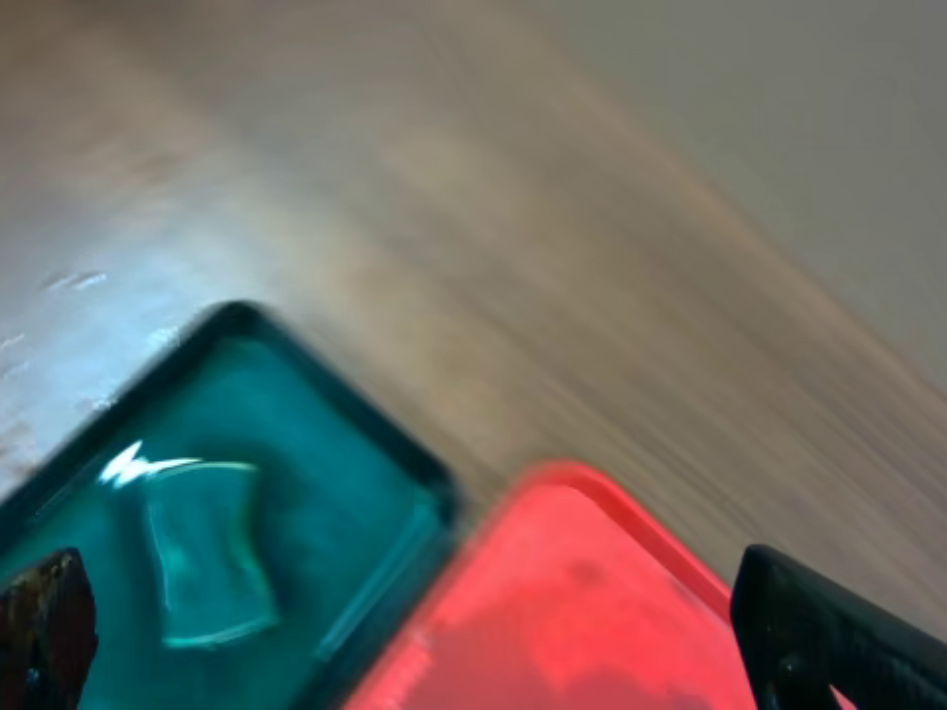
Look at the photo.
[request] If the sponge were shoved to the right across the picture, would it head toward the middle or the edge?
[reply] The middle.
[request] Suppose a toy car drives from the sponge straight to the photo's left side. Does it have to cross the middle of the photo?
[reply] No.
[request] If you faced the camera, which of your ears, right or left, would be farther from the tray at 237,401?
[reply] Left.
